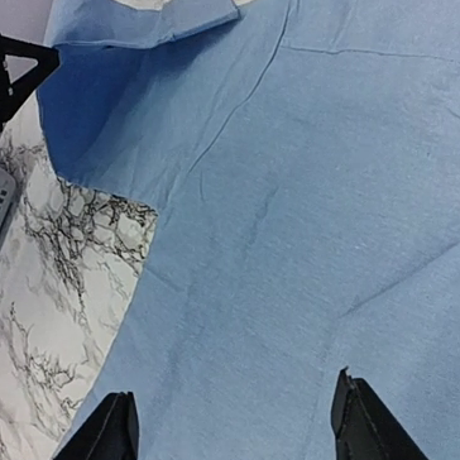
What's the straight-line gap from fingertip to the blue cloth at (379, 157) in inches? 7.8 inches
